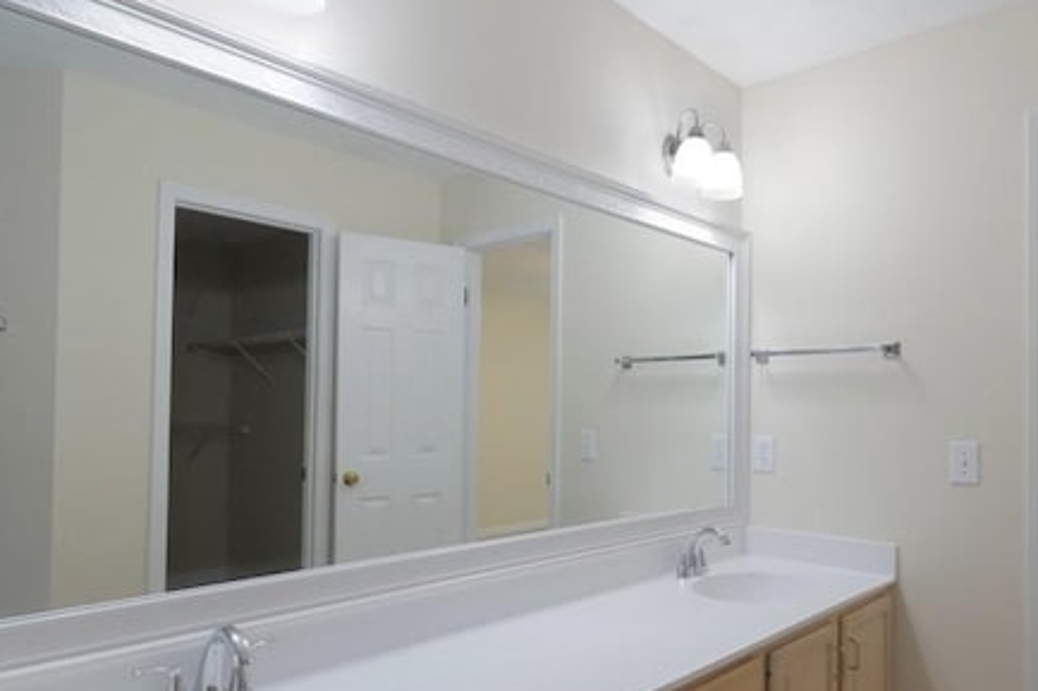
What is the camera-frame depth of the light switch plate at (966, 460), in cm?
218.2
